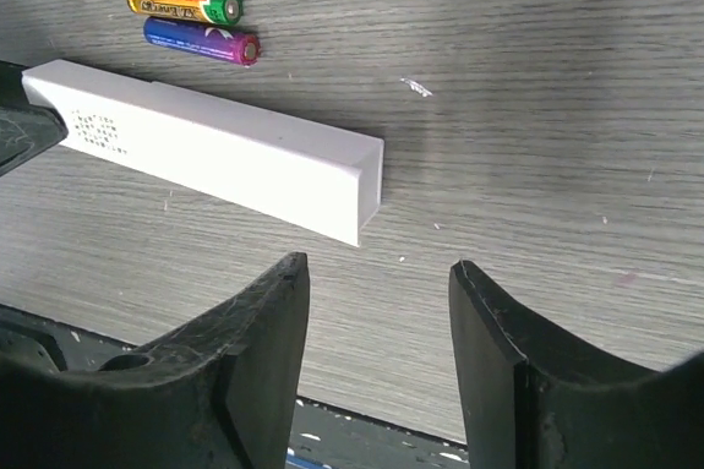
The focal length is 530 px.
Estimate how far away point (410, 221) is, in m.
0.193
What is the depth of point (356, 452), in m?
0.296
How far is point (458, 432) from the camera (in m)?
0.247
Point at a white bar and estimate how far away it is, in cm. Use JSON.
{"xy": [283, 164], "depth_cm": 17.2}
